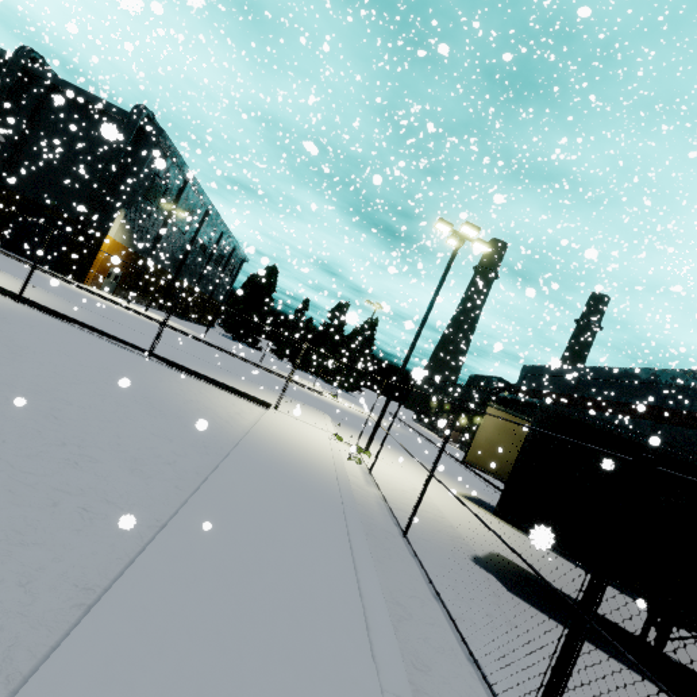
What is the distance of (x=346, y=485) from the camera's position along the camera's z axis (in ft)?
33.6

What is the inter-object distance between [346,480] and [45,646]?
317 inches

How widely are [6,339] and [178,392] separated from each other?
169 inches

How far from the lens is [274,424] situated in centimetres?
1415

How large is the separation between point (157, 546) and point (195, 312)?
251ft

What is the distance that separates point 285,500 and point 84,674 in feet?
15.9

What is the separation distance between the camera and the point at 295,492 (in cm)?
825

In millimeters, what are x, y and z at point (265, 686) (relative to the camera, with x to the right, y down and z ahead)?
(-632, 2618, 3298)

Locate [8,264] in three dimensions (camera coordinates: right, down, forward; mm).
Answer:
(-23399, -5731, 31666)

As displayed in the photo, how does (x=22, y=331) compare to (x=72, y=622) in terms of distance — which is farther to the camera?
(x=22, y=331)

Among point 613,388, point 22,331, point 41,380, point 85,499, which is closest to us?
point 85,499

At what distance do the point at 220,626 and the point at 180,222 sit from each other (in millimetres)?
57826

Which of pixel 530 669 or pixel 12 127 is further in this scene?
pixel 12 127

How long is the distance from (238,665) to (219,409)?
34.6 feet

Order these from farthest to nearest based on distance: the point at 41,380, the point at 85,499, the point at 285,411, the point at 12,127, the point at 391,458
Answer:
the point at 12,127 → the point at 391,458 → the point at 285,411 → the point at 41,380 → the point at 85,499

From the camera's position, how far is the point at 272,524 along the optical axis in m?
6.33

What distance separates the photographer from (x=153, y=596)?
3.81 meters

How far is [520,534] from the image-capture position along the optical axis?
50.5ft

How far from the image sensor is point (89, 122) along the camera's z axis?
4107 centimetres

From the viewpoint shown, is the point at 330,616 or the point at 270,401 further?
the point at 270,401

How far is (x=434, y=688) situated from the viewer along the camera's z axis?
4344 millimetres

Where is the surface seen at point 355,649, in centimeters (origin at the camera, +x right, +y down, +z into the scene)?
(8, 299, 420)

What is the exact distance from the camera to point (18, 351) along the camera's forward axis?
10298 millimetres
